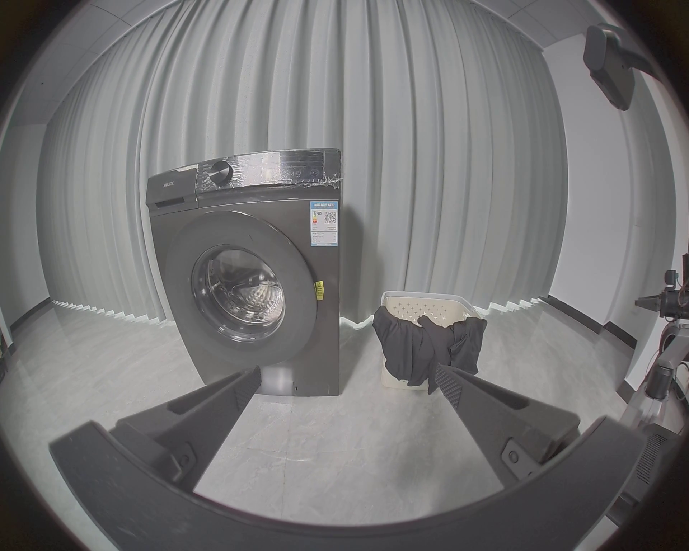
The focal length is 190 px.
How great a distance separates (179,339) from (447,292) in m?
1.78

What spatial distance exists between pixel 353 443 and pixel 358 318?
72.8 centimetres

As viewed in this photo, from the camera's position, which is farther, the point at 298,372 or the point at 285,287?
the point at 298,372

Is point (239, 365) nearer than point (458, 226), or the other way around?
point (239, 365)

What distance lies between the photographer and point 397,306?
32.89 inches

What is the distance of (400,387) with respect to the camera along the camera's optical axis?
0.69m

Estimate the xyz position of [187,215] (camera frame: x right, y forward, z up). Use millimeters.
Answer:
(-431, 406, 165)

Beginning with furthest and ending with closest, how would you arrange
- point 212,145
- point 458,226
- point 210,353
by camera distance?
1. point 458,226
2. point 212,145
3. point 210,353

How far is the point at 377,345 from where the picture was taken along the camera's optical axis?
998 millimetres

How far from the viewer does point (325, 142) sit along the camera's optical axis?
801mm

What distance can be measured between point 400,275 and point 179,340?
4.699 ft

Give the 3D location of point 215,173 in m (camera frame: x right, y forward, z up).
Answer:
(-0.316, 0.369, 0.252)

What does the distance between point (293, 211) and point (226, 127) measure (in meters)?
0.88

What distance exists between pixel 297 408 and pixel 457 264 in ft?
3.94

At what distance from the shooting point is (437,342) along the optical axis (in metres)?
0.55

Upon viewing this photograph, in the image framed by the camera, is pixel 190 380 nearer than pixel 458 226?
Yes

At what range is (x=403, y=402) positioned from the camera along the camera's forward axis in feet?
2.11

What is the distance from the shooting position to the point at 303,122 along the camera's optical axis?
798 millimetres

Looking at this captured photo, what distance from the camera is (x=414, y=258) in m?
1.12

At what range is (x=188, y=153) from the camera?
2.387 feet

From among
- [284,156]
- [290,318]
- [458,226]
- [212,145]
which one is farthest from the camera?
[458,226]

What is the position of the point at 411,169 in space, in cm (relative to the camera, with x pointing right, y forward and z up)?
(35.9, 87.9, 56.1)

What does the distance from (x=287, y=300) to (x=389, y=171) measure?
0.89 metres
